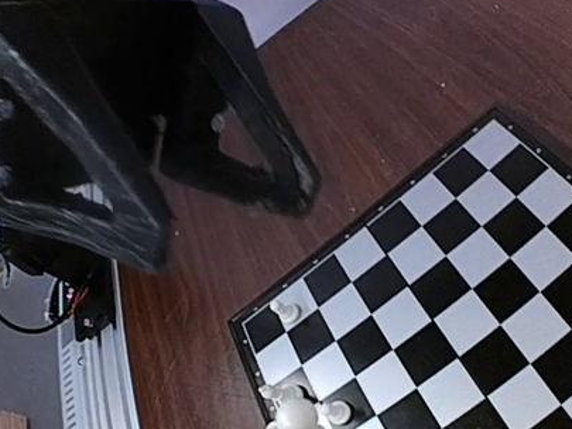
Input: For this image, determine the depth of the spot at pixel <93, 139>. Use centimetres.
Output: In camera coordinates, the spot at pixel <93, 139> has a depth of 9.6 centimetres.
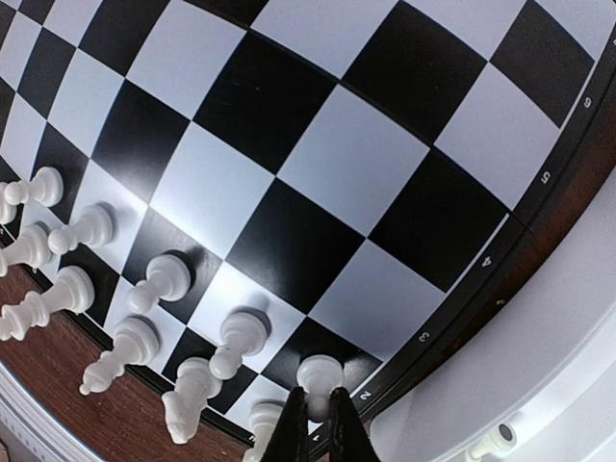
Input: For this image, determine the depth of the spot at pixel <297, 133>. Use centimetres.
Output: In camera coordinates, the spot at pixel <297, 133> has a depth of 8.9 centimetres.
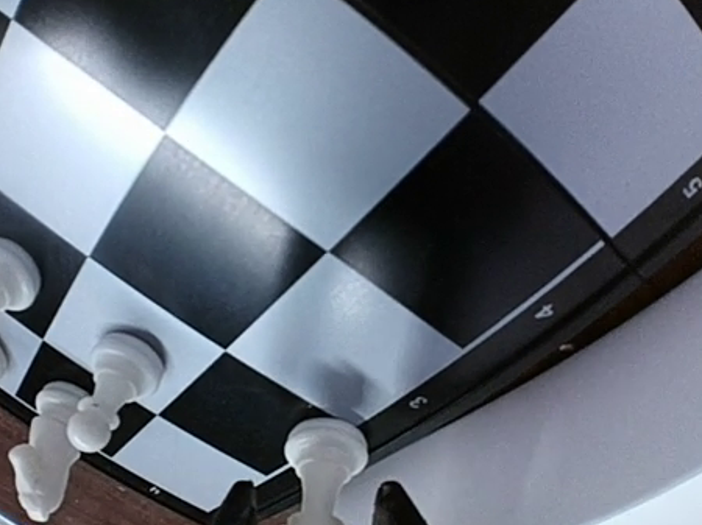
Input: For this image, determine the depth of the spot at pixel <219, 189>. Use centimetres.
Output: In camera coordinates, the spot at pixel <219, 189> has a depth of 7.9 centimetres.
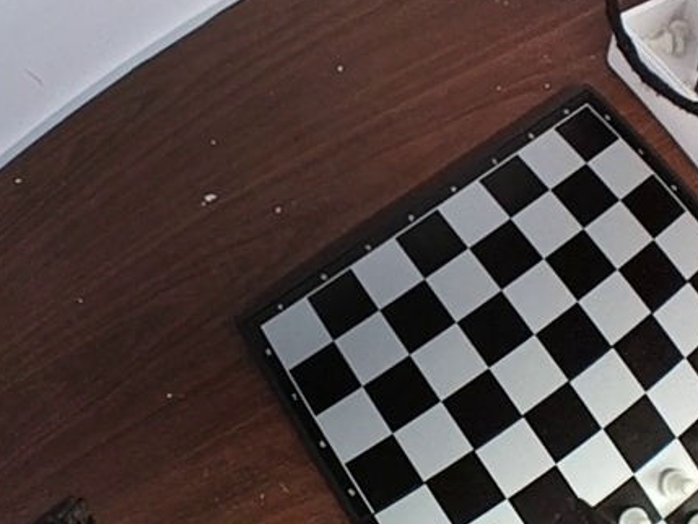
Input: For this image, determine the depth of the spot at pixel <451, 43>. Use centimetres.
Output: In camera coordinates, the spot at pixel <451, 43> has a depth of 38.7 centimetres.
